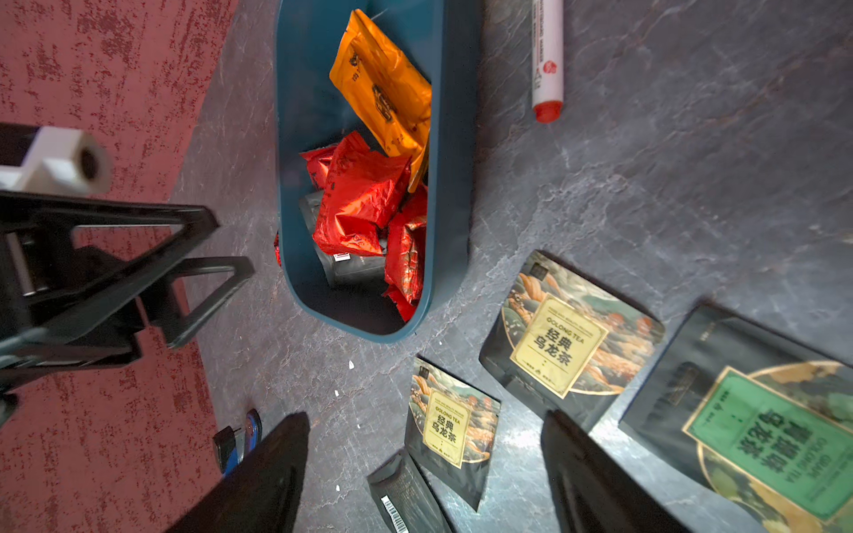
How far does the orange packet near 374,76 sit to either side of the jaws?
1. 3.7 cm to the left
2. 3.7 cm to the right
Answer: 1
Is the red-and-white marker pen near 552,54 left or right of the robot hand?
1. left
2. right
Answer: 2
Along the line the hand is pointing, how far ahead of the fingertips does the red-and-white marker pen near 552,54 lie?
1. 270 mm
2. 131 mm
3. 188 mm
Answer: 2
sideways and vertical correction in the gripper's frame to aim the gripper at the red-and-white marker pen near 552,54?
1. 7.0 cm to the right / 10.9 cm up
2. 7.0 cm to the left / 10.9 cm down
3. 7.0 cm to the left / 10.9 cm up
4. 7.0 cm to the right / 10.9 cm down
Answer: 1
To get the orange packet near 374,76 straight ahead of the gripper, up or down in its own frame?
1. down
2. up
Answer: 2
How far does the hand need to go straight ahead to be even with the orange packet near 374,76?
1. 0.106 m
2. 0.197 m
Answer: 2
